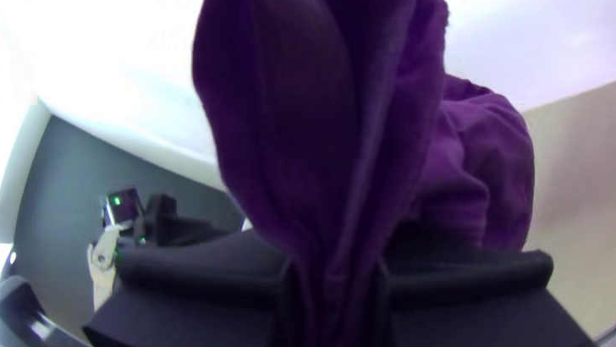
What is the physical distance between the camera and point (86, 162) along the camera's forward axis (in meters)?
1.389

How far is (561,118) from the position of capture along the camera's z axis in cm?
25.7

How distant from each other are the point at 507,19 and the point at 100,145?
1.932m

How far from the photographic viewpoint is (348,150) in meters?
0.062

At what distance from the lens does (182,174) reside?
1.683 metres

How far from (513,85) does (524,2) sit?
0.152m

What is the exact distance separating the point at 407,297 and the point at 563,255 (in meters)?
0.324

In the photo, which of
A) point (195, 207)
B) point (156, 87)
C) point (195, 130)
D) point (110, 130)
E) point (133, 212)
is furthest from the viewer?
point (195, 207)

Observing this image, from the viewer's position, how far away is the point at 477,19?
0.270 metres

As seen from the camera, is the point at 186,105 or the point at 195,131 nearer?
the point at 186,105

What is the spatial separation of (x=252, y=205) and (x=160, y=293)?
0.027 meters

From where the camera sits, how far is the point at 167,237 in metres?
0.397

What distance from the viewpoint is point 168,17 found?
413mm

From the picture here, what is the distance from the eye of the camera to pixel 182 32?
17.72 inches

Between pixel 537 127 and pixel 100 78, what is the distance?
1093mm

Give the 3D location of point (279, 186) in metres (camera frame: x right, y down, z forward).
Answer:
(-0.006, 0.003, 0.062)

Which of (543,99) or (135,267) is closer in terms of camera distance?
(135,267)

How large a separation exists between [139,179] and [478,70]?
5.830 feet

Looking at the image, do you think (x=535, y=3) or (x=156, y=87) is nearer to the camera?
(x=535, y=3)

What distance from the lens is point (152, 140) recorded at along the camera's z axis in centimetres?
118.5

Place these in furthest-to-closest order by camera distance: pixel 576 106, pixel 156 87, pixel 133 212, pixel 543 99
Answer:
pixel 156 87, pixel 133 212, pixel 543 99, pixel 576 106

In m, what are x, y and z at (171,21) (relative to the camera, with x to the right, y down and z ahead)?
(-0.250, -0.257, 0.423)

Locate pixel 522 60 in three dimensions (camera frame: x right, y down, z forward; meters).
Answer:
(0.291, -0.146, 0.294)
